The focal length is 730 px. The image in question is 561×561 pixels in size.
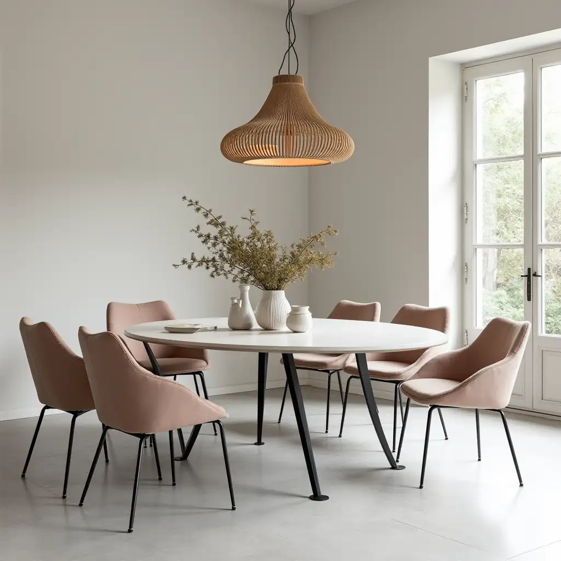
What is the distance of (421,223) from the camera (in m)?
5.84

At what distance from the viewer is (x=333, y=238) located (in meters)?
6.61

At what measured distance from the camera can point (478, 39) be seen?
17.6 feet

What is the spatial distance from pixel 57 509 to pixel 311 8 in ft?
16.2

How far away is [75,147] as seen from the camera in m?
5.55

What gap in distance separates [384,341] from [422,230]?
2.49 meters

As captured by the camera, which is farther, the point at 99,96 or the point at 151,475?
the point at 99,96

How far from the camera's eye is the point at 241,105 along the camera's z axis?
21.1 feet

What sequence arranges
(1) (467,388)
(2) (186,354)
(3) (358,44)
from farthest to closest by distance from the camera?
1. (3) (358,44)
2. (2) (186,354)
3. (1) (467,388)

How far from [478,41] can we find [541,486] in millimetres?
3281

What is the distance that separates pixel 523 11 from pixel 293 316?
288cm

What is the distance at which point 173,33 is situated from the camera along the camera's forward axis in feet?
19.7

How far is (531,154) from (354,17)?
2077 mm

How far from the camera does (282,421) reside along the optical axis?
5.21 meters

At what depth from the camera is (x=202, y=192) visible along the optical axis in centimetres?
621

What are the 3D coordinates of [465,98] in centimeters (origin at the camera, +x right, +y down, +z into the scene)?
(150, -147, 588)

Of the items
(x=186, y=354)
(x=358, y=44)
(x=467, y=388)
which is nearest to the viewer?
(x=467, y=388)

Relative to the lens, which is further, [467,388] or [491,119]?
[491,119]

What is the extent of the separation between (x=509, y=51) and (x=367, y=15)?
4.46ft

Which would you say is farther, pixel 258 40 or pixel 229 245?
pixel 258 40

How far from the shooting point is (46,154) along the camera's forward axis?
5.41 metres

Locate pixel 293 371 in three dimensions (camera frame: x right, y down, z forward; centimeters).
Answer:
(7, 46, 370)

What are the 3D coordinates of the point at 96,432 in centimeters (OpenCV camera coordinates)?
(-124, 102, 489)
